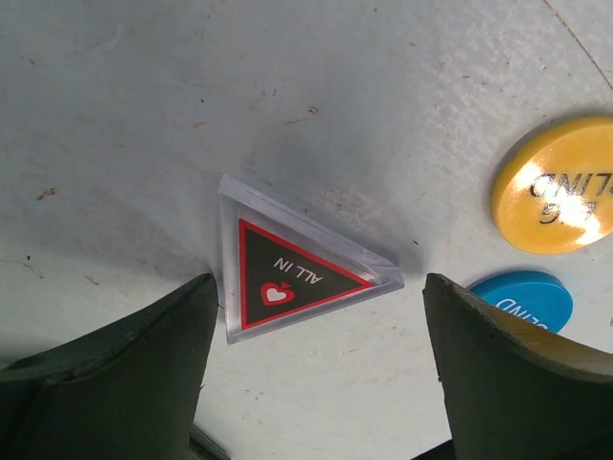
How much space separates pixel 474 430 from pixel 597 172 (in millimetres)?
85

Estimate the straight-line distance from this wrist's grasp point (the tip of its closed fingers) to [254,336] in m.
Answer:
0.037

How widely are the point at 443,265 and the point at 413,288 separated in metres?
0.016

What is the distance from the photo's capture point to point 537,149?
0.116 m

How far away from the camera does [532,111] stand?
0.113m

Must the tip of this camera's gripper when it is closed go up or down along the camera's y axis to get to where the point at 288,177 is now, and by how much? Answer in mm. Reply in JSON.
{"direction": "up", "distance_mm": 34}

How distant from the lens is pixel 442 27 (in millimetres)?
99

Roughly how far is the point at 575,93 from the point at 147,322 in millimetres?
127

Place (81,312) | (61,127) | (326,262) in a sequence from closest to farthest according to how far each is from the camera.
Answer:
(61,127)
(326,262)
(81,312)

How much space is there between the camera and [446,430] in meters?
0.241

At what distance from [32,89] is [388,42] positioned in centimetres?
9.1

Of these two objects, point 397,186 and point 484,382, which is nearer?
point 484,382

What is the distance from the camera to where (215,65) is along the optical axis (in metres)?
0.104

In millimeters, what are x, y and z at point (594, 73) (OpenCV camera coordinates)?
(77, -42, 107)

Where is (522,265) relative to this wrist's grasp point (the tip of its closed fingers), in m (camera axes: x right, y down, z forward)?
(0.077, -0.005, 0.003)

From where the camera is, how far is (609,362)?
0.067 m

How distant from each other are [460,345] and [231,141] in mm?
84

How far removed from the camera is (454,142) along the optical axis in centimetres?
11.9

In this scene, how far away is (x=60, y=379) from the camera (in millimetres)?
62

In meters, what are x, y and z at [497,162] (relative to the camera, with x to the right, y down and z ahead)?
(0.058, -0.021, 0.123)

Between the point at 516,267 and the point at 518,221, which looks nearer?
the point at 518,221

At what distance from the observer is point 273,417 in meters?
0.221

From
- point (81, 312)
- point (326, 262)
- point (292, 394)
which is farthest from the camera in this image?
point (292, 394)

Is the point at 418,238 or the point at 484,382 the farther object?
the point at 418,238

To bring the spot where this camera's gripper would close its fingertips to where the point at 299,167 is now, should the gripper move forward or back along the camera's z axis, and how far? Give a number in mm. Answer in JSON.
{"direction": "back", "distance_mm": 26}

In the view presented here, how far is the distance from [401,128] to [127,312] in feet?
0.403

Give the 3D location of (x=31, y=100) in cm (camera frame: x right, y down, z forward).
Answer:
(-7.1, -3.3, 10.8)
